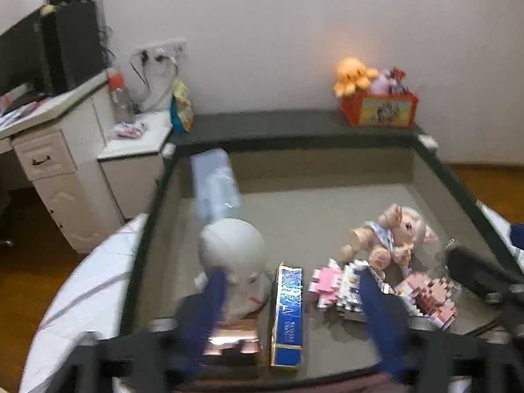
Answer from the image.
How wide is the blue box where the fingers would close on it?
approx. 1.8 cm
